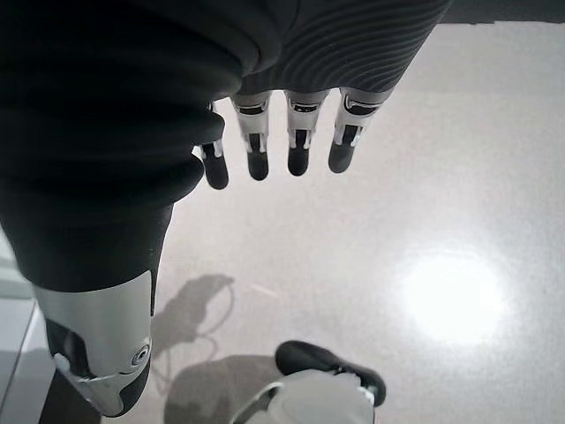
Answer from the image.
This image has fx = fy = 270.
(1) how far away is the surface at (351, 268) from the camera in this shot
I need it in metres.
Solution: Approximately 0.475 m.
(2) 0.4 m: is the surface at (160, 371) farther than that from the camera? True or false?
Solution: True.
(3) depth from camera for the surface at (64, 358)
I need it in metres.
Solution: Approximately 0.063 m.
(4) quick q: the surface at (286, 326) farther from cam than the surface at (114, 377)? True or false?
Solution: True.
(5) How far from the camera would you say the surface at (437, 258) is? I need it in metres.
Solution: Approximately 0.453 m.
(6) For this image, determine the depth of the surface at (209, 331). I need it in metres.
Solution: Approximately 0.500 m.
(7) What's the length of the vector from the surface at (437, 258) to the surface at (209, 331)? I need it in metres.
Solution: Approximately 0.418 m.
